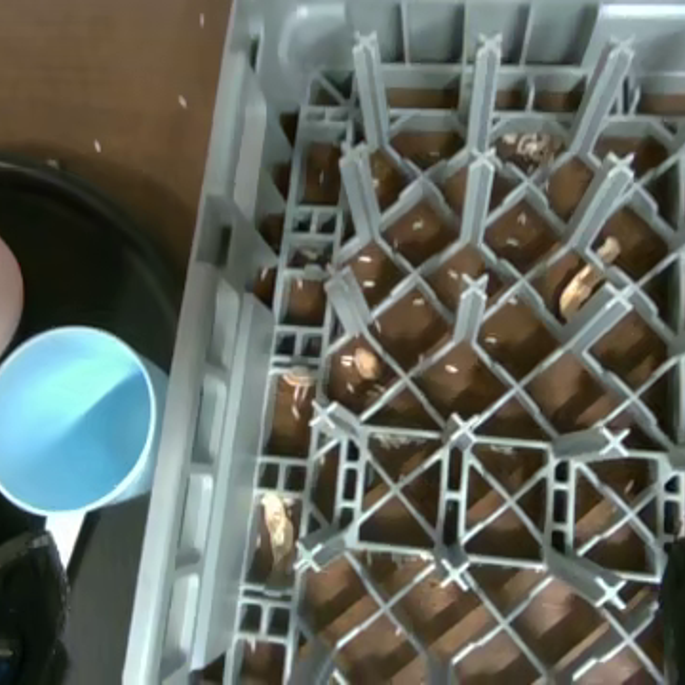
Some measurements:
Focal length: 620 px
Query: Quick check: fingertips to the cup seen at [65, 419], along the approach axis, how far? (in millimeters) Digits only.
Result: 189
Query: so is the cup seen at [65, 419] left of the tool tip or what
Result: yes
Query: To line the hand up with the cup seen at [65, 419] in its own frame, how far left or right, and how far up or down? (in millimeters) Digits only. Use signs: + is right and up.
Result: [-145, -91]
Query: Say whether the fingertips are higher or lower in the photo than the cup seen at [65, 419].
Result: lower
